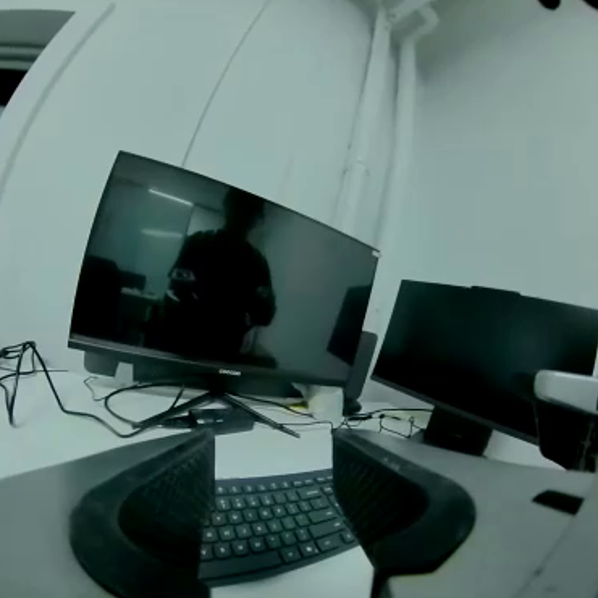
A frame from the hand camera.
Please tell me the depth of the dark monitor at column 201, row 277 as seen from the camera. -> 432 millimetres.
How much distance separates the camera from the keyboard at column 265, row 526? -> 226 millimetres.
Judging by the image, how wide do you think the dark monitor at column 201, row 277 is? -> 357 millimetres.
Quick check: how far is the keyboard at column 265, row 526 from the dark monitor at column 201, row 277? -> 391 millimetres.
